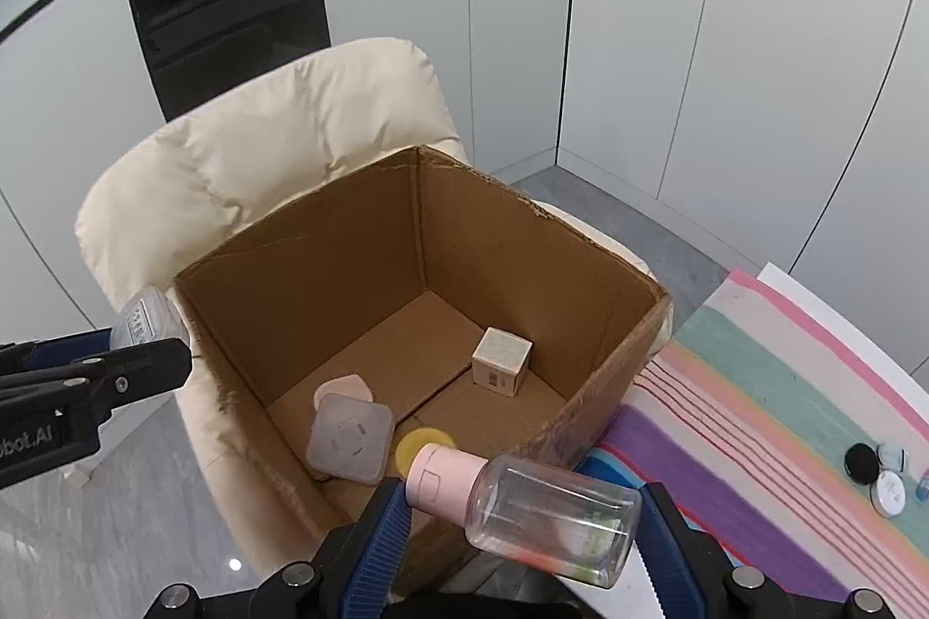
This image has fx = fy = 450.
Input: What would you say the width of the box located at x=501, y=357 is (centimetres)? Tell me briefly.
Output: Around 5.7 cm across.
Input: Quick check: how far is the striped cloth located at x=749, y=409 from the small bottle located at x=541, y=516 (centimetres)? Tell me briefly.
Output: Roughly 41.9 cm in a straight line.
